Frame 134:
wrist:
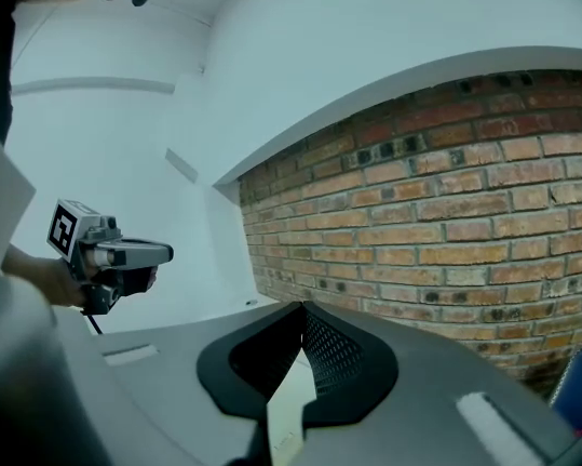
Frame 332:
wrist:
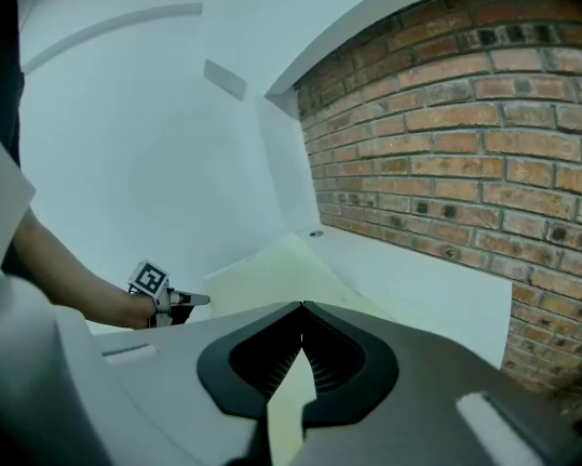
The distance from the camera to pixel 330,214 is 758 mm.
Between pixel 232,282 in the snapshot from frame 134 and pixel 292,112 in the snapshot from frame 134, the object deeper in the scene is pixel 232,282 in the snapshot from frame 134.
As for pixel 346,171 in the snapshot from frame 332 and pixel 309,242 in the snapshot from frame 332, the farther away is pixel 309,242 in the snapshot from frame 332.
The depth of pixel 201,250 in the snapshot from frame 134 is 888 mm.
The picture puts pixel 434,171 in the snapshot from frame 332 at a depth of 309 mm.
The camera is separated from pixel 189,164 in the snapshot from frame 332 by 637 mm.
